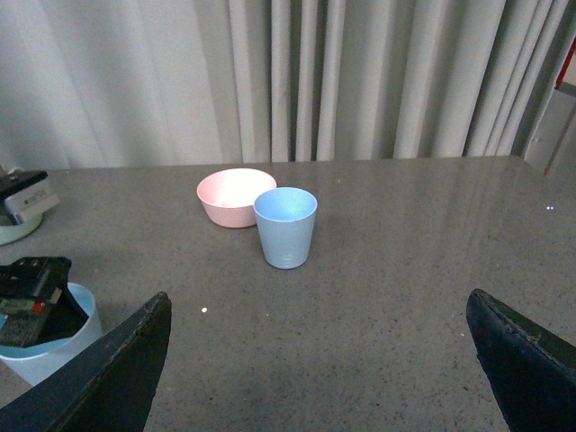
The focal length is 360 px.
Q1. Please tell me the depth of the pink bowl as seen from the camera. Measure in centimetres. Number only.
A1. 58.3

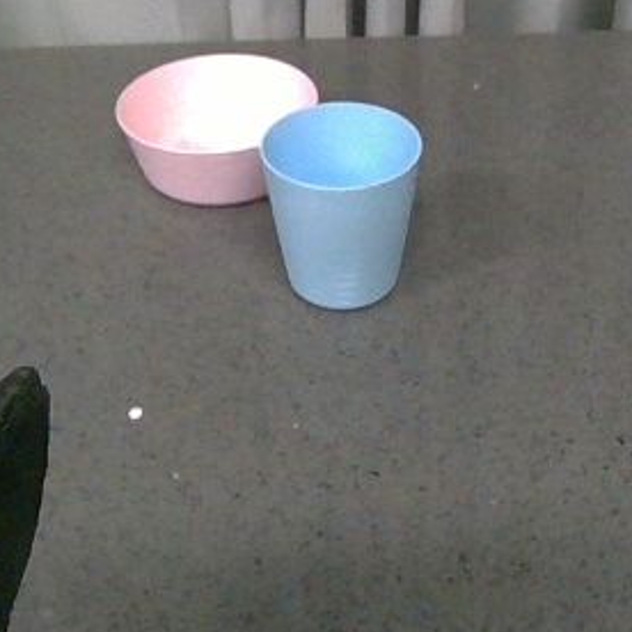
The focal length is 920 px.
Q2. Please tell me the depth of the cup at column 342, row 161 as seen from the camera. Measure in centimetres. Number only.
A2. 46.9

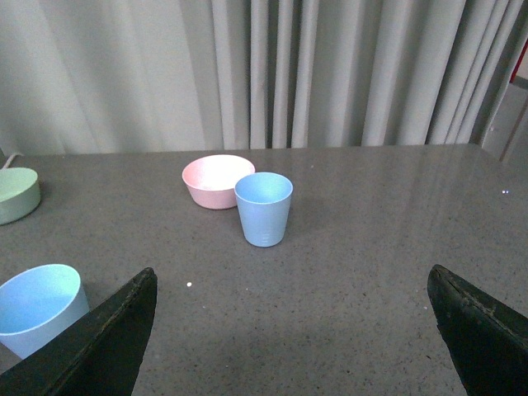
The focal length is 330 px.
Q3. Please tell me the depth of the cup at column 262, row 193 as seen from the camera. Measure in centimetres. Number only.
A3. 46.8

